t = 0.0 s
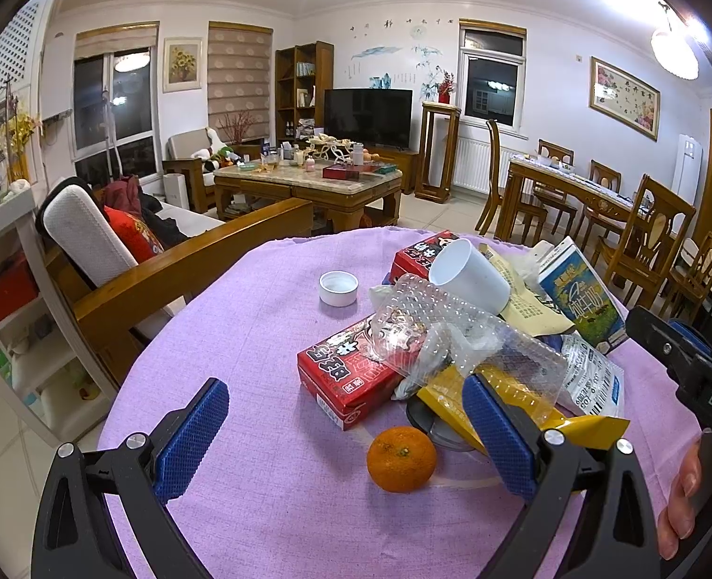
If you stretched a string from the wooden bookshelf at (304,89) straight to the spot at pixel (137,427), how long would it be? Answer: 4.35 meters
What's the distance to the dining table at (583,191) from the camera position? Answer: 1.29 meters
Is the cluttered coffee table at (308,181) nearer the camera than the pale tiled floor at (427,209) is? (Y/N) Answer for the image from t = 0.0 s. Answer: Y
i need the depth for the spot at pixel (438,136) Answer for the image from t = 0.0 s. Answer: 2.92 meters
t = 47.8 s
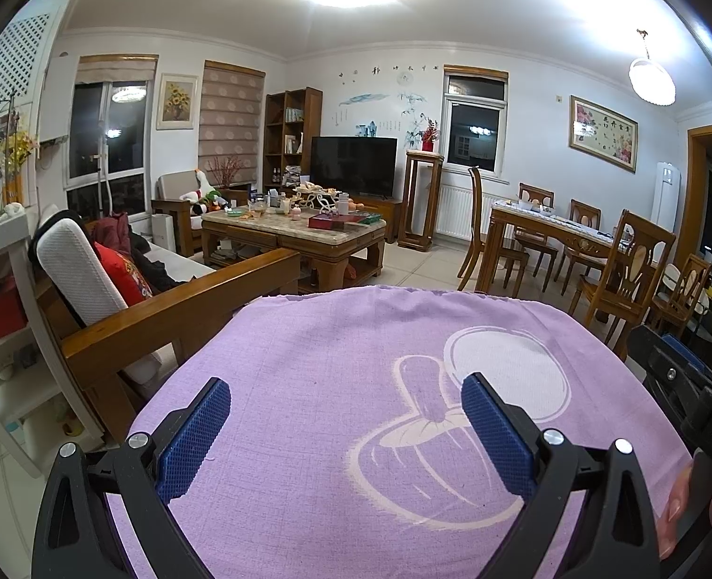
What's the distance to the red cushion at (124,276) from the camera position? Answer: 0.71 meters
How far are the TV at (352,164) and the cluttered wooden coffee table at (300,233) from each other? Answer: 2.08 meters
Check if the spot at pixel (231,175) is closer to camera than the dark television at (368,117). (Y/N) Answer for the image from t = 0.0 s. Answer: Y
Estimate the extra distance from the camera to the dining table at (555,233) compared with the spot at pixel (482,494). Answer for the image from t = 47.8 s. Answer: 1.34 meters
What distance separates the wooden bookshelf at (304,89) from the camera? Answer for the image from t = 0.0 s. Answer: 3.34 meters
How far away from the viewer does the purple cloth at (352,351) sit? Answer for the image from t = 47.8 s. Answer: 0.31 meters
